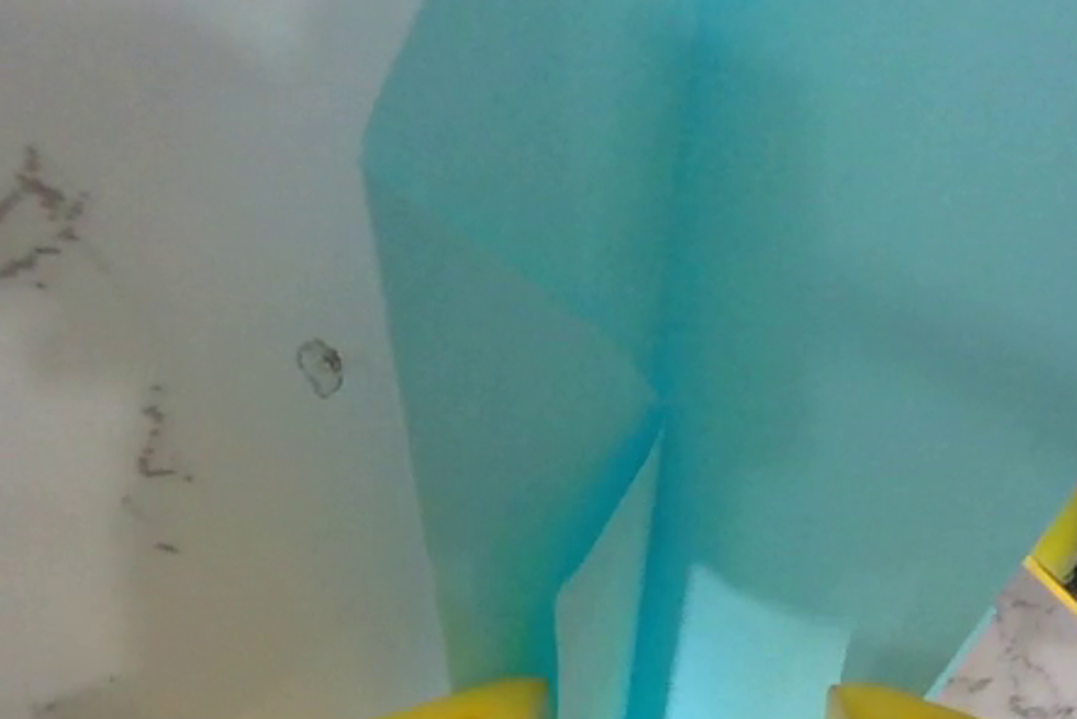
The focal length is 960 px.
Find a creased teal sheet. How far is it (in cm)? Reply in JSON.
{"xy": [812, 184], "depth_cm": 10.4}
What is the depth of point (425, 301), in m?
0.09
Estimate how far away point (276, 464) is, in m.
0.09
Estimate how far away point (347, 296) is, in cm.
8.7
